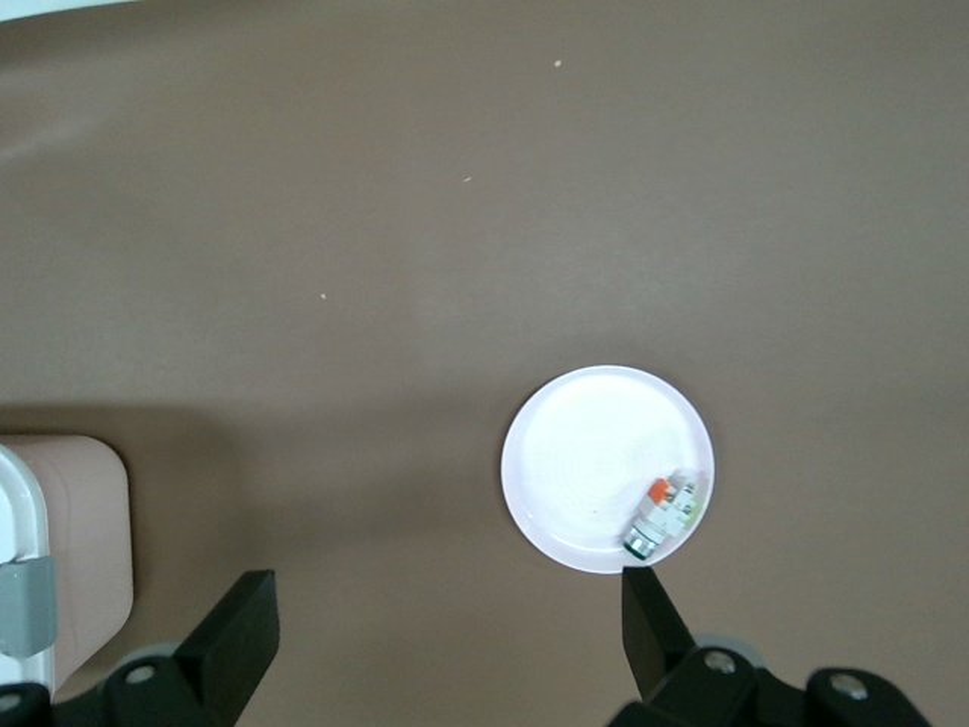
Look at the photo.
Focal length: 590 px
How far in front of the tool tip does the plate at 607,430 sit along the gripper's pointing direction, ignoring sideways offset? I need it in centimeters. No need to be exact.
36 cm ahead.
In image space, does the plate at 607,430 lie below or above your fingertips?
The plate at 607,430 appears above the fingertips in the photo.
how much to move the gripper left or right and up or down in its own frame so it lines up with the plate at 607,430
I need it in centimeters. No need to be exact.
Go 12 cm to the right and 4 cm down.
